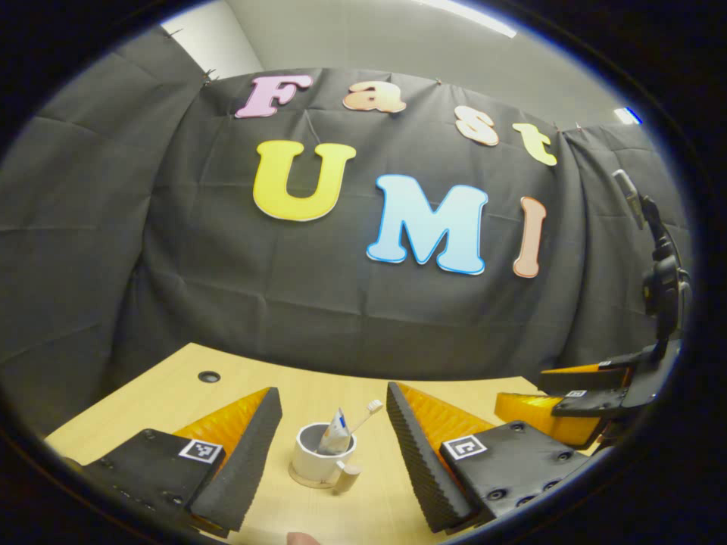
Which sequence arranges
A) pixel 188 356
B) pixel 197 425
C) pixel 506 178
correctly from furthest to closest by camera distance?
1. pixel 506 178
2. pixel 188 356
3. pixel 197 425

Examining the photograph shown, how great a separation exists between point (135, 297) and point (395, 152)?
1.449 metres

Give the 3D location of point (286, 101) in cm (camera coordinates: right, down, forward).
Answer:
(-31.2, -89.8, 79.9)

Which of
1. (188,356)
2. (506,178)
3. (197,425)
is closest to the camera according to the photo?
(197,425)

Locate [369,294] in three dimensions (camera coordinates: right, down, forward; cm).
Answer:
(2.4, 8.9, 85.2)

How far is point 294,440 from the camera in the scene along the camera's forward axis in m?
0.396

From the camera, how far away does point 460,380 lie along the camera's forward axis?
86.3 cm

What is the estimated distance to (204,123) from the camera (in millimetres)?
807

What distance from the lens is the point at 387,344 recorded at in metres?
0.867

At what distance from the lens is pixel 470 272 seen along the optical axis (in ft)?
2.781

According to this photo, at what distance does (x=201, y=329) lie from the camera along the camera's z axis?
2.865 feet

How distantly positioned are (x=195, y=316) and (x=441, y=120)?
1.452 m

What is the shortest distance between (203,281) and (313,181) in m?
0.650

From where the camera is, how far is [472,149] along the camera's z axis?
0.821 m

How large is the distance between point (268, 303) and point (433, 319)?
0.622 m

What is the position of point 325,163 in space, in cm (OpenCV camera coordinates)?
(-13.0, -45.8, 80.7)

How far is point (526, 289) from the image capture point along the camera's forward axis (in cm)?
83.7

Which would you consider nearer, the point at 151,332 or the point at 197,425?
the point at 197,425

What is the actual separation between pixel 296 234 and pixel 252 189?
0.282 meters

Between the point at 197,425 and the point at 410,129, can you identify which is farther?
the point at 410,129

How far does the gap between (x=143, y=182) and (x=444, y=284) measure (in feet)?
4.723

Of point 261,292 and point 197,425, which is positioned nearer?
point 197,425

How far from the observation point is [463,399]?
2.320ft
